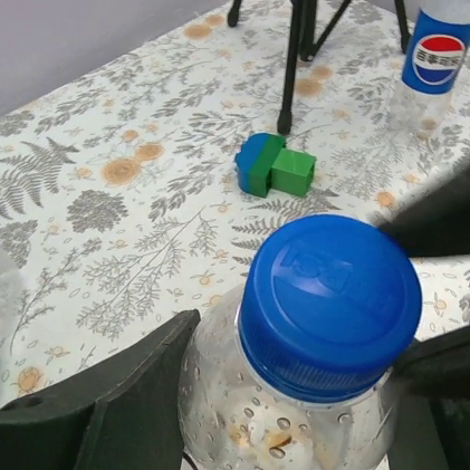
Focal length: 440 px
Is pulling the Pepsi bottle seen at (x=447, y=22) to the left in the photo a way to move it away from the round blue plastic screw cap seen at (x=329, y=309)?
no

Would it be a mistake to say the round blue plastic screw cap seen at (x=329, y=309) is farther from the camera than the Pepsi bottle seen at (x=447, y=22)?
yes

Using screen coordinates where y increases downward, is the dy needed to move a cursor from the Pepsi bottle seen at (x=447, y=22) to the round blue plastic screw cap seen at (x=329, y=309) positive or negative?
positive

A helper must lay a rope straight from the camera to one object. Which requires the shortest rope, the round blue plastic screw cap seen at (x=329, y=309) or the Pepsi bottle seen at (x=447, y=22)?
the round blue plastic screw cap

